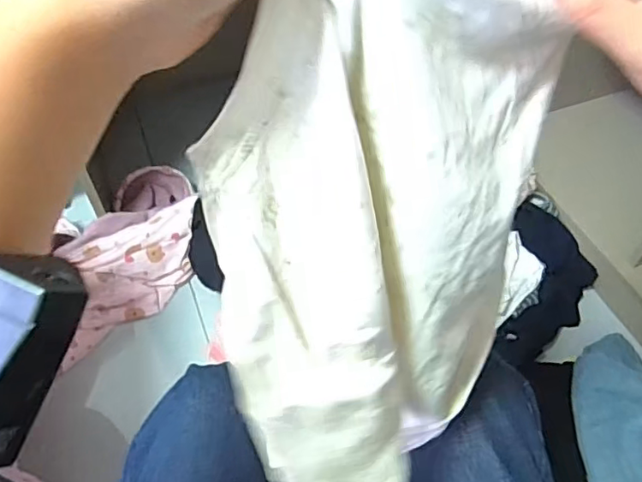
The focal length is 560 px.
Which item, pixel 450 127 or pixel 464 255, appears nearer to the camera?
pixel 450 127

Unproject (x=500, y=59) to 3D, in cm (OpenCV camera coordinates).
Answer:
(9.5, -9.6, 28.2)

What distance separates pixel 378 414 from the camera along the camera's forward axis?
34.2 centimetres

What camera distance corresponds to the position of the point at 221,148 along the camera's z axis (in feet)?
0.852

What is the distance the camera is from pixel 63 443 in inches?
46.64

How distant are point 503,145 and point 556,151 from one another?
948 millimetres

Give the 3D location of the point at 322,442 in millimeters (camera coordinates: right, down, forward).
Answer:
(2, 109, 320)

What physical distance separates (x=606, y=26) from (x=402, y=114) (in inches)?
3.78

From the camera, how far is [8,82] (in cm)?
18.1

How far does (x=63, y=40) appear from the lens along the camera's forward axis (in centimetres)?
18.2

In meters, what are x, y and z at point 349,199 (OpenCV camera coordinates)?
(0.015, -0.022, 0.278)

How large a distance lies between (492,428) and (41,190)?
440 mm

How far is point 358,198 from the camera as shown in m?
0.277

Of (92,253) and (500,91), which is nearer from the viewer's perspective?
(500,91)

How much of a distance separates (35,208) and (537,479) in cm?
49.1

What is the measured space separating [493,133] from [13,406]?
24.6 centimetres

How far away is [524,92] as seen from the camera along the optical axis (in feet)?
0.988

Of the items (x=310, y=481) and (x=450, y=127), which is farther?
(x=310, y=481)

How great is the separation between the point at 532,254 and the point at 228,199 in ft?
3.348

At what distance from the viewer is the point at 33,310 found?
0.173 meters

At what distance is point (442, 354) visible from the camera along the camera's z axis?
390mm

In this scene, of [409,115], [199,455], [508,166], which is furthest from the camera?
[199,455]

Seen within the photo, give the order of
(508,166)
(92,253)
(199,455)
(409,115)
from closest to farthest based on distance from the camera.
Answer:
(409,115), (508,166), (199,455), (92,253)
